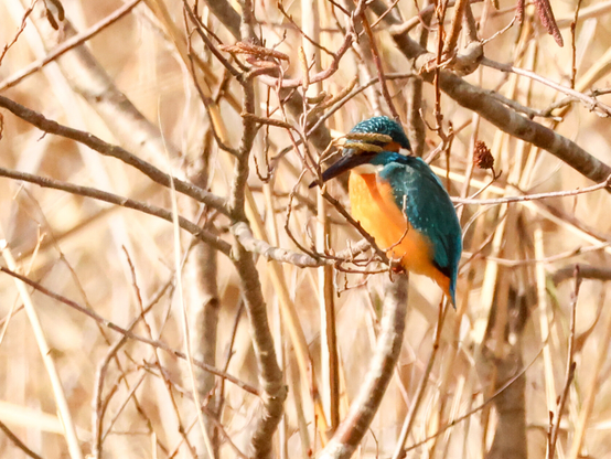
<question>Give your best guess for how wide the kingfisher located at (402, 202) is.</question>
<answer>~5.0 centimetres</answer>
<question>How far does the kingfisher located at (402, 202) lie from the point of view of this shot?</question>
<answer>~54.0 centimetres</answer>
